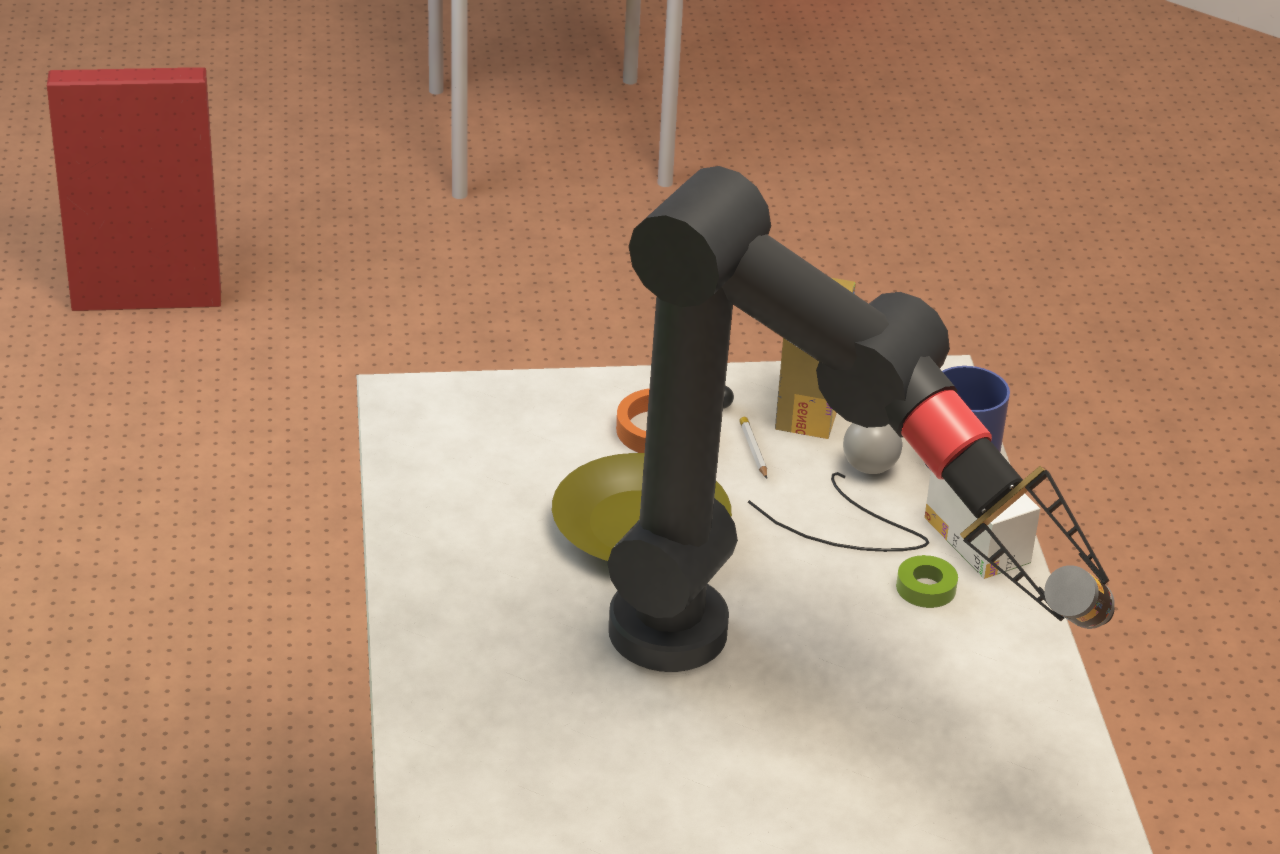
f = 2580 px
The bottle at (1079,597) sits eight feet from the camera.
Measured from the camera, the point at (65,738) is twelve feet away.
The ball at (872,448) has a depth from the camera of nine feet.
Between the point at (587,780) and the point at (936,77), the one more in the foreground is the point at (587,780).
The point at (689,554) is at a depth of eight feet.
